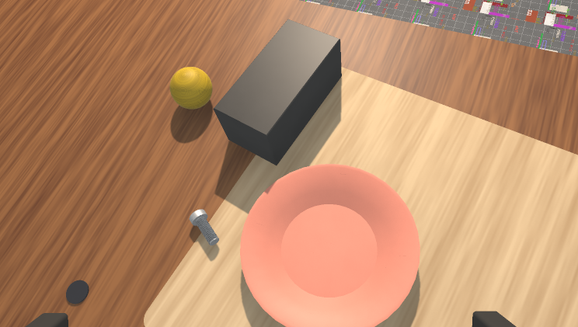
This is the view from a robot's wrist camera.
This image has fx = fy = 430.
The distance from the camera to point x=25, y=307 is 37 centimetres.
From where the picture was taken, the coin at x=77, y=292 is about 37 centimetres away.
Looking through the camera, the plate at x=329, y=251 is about 36 centimetres away.
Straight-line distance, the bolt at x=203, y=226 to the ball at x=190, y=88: 14 centimetres.
